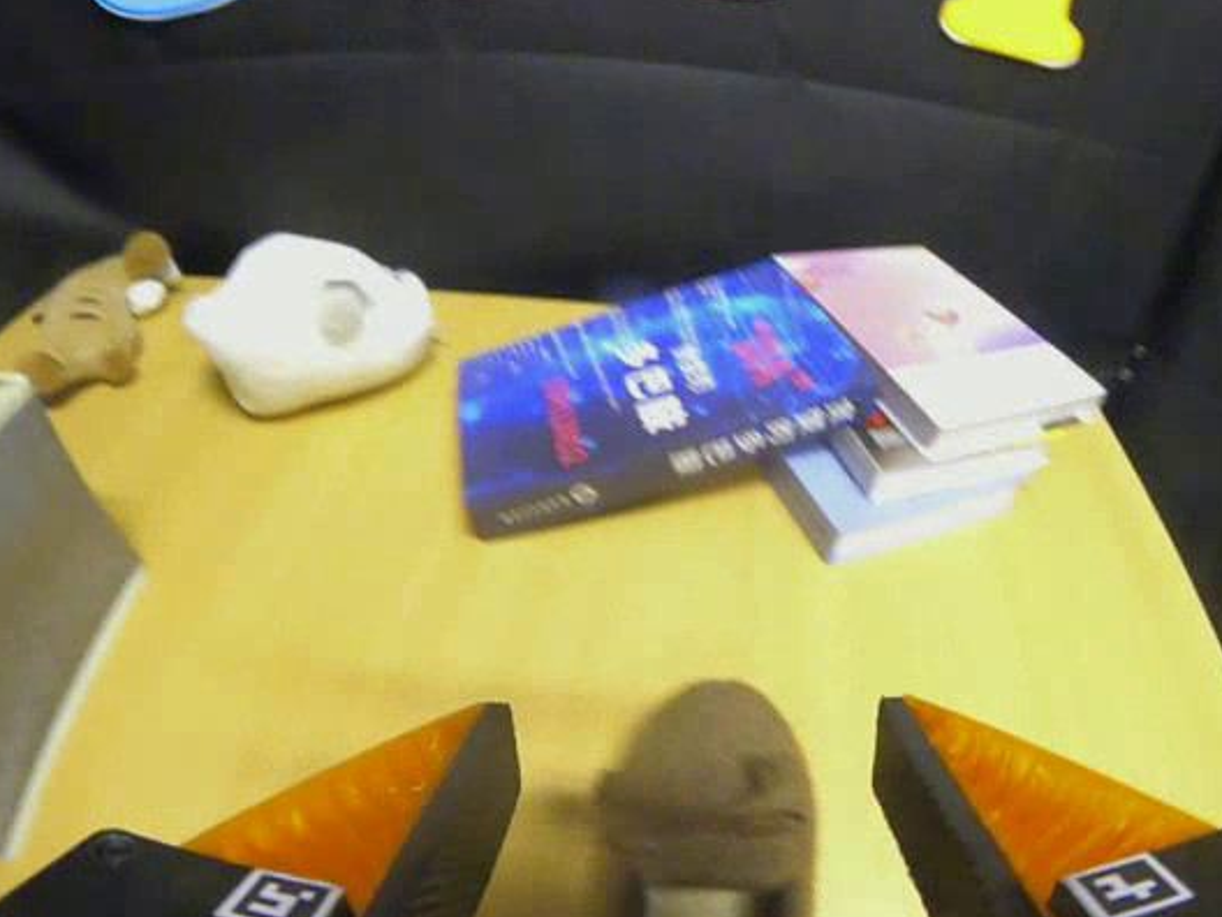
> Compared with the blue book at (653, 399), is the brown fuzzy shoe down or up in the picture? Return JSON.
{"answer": "down"}
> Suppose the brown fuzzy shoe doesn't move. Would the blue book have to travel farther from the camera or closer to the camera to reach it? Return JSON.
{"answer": "closer"}
